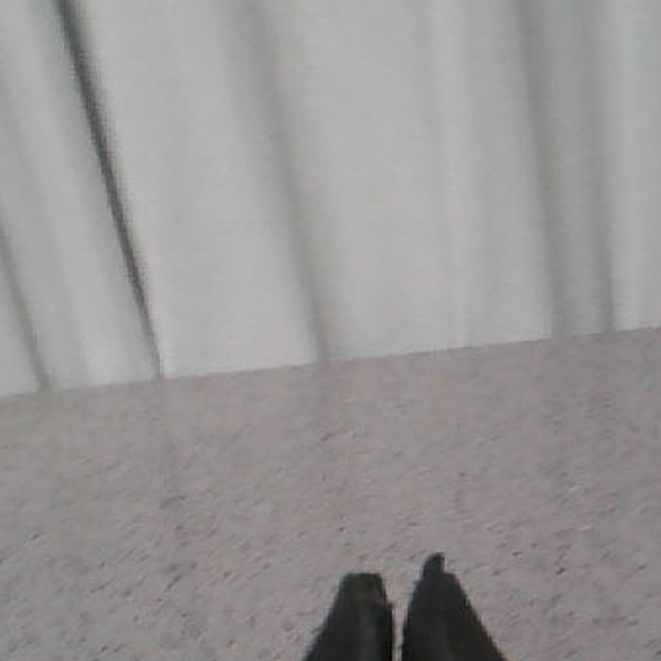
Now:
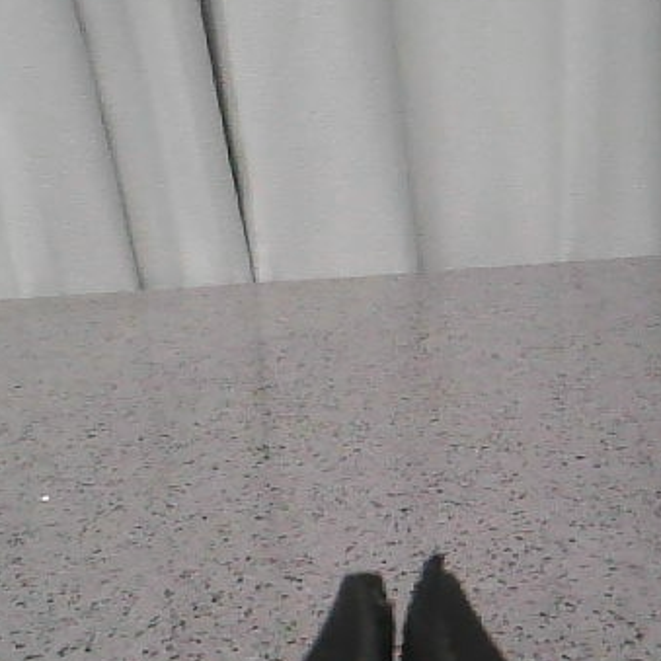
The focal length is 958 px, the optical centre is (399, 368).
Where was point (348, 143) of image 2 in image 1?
[249, 242]
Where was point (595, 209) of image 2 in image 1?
[489, 297]
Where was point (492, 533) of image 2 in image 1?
hidden
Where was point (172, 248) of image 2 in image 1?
[76, 348]
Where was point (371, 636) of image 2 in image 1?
on the gripper
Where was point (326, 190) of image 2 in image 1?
[230, 286]
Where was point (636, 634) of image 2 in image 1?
out of view
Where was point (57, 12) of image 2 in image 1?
out of view
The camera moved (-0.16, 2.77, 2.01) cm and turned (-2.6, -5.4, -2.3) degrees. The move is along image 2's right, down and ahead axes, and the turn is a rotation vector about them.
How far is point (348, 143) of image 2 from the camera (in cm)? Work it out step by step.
Same point in image 1: (249, 242)
Lens distortion: small
Corrected for the turn = (249, 242) rotated by (2.6, 5.4, 2.3) degrees = (346, 195)
Parallax in y = 195 − 143 = 52 px
Pixels from centre = 195 − 368 = -173 px
Depth = (focal length × move down − pixels from centre × move ahead) / parallax = (958 × 2.77 − (-173) × 2.01) / 52 = (2653.66 − (-347.73)) / 52 = 3001.39 / 52 = 57.7 cm
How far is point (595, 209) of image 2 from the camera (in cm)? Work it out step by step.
Same point in image 1: (489, 297)
Lens distortion: small
Corrected for the turn = (489, 297) rotated by (2.6, 5.4, 2.3) degrees = (585, 257)
Parallax in y = 257 − 209 = 48 px
Pixels from centre = 257 − 368 = -111 px
Depth = (focal length × move down − pixels from centre × move ahead) / parallax = (958 × 2.77 − (-111) × 2.01) / 48 = (2653.66 − (-223.11)) / 48 = 2876.77 / 48 = 59.9 cm
